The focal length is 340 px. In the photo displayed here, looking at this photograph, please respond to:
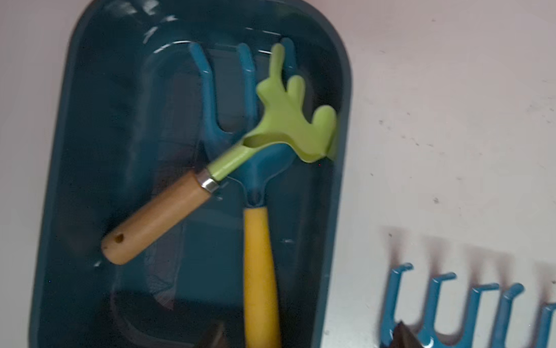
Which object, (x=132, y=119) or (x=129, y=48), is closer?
(x=129, y=48)

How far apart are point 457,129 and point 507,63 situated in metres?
0.064

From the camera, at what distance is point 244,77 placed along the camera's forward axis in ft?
0.849

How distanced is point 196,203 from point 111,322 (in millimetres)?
111

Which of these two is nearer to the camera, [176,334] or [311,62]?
[311,62]

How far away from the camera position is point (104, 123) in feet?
0.792

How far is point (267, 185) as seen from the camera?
0.265 m

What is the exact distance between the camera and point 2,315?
0.281 metres

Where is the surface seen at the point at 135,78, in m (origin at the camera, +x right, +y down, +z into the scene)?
(-0.107, -0.069, 0.265)

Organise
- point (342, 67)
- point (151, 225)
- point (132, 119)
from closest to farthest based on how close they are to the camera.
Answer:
point (342, 67) → point (151, 225) → point (132, 119)

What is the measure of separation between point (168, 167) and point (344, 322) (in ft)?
0.576

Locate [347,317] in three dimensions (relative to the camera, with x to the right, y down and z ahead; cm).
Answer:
(5.5, 10.2, 26.6)

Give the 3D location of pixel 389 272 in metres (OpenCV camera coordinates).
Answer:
(0.087, 0.071, 0.262)

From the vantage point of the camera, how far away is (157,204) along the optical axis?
24.6 centimetres

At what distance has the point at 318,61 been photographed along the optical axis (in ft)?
0.783

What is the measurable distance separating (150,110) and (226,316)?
0.522 feet

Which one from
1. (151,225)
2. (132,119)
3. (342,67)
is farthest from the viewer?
(132,119)

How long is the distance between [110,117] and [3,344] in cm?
18.3

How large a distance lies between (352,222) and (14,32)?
0.292 metres

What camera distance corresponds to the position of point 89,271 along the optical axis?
0.814ft

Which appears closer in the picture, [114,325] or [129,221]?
[129,221]

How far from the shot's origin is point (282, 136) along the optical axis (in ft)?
0.782

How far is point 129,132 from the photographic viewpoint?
0.267 metres
